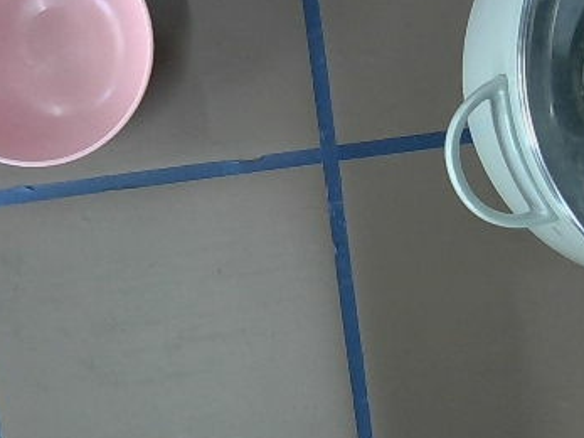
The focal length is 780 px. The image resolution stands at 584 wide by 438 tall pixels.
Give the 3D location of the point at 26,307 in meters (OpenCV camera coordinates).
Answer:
(-0.170, 0.056, 0.504)

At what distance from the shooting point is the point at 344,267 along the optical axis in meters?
0.494

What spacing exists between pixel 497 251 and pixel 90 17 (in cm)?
28.9

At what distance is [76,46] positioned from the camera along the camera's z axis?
47.5cm

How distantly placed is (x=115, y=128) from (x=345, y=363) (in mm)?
206

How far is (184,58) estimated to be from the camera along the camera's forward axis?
480mm

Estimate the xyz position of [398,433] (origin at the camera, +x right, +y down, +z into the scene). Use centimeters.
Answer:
(6.9, 13.9, 50.6)

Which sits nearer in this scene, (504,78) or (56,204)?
(504,78)

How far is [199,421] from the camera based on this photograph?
1.672ft

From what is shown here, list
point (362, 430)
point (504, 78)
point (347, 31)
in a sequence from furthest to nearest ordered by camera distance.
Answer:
1. point (362, 430)
2. point (347, 31)
3. point (504, 78)

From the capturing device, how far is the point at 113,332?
0.504 metres

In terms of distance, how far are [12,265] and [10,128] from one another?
91 mm

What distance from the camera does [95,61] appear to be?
47.5cm

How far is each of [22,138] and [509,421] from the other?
35.0 centimetres

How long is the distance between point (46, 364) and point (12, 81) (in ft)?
0.592

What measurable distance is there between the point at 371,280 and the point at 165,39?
0.197 m

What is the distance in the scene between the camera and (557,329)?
49.4cm

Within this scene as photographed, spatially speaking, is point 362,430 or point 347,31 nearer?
point 347,31

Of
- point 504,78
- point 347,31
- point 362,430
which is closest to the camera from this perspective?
point 504,78

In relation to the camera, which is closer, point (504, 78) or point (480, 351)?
point (504, 78)

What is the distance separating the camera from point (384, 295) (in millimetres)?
495

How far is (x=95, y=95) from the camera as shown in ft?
1.564

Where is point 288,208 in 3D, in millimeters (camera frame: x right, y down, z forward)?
(-2, -7, 490)
